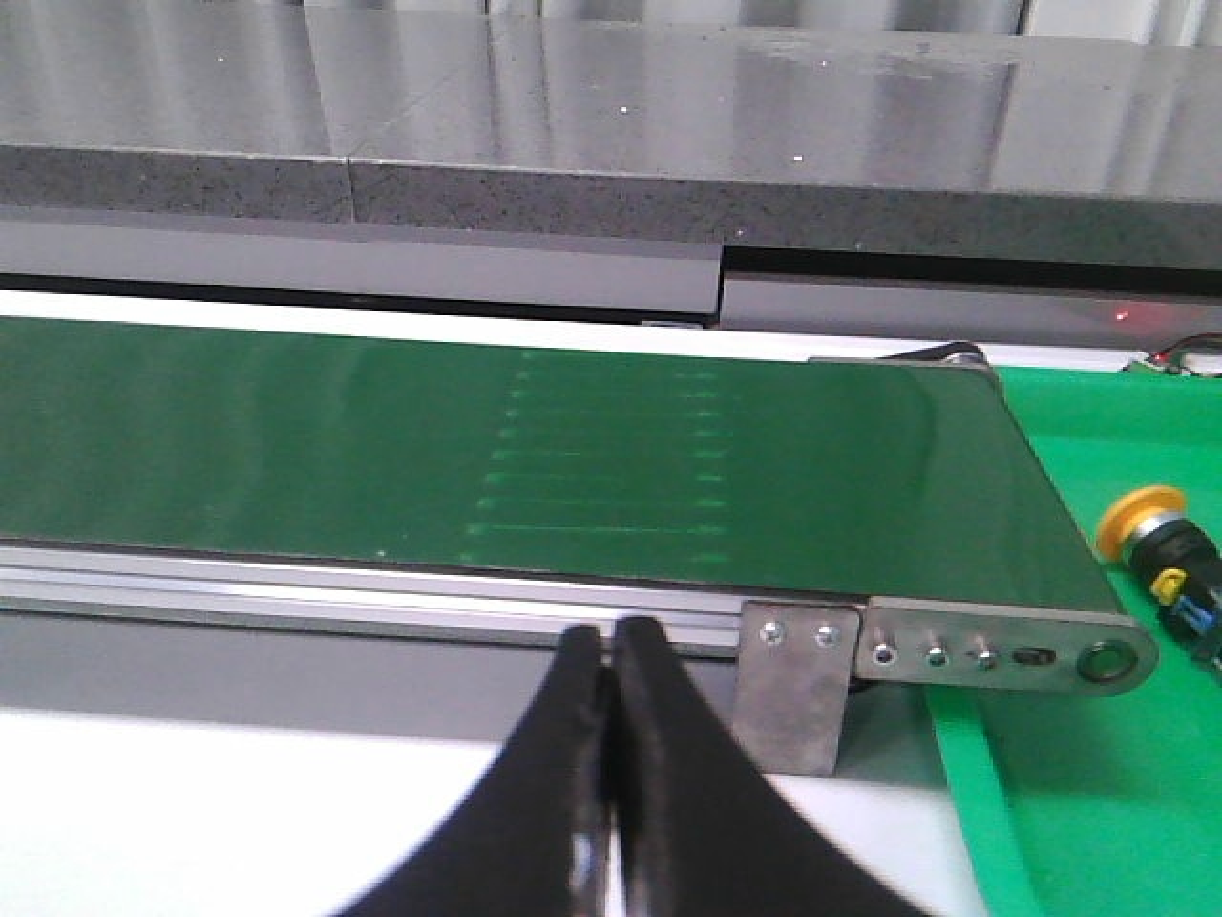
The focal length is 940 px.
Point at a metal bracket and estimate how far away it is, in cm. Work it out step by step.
Pixel: (800, 679)
Edges: (735, 681), (847, 694)
Apparent size = √((847 - 735)² + (694 - 681)²) = 113 px
True size ≈ 3.4 cm
Distance = focal length · true size / apparent size = 940 · 3.4 / 113 = 28.3 cm
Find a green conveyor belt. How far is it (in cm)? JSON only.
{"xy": [573, 461], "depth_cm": 32.6}
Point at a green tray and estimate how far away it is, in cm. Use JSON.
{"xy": [1072, 801], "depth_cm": 29.0}
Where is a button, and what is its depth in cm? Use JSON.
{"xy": [1150, 522], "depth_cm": 36.9}
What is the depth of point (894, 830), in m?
0.286
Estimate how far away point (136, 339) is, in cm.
39.6
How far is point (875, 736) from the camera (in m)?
0.315
